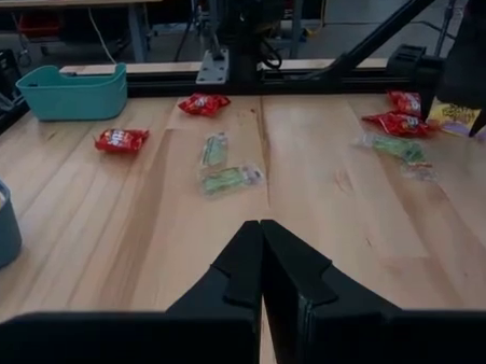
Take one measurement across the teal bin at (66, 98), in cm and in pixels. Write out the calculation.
Real span ≈ 15.0 cm
Edges: (22, 94), (126, 91)
Span in pixels = √((126 − 22)² + (94 − 91)²) = 104 px
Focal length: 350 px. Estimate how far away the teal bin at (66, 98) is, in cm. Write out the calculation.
Distance from the camera = focal length × real span ÷ span in pixels = 350 × 15.0 ÷ 104 = 50.5 cm
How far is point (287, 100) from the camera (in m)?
0.567
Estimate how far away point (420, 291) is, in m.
0.268
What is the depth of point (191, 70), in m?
0.648
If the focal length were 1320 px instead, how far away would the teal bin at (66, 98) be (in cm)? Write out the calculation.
Distance from the camera = focal length × real span ÷ span in pixels = 1320 × 15.0 ÷ 104 = 190.4 cm
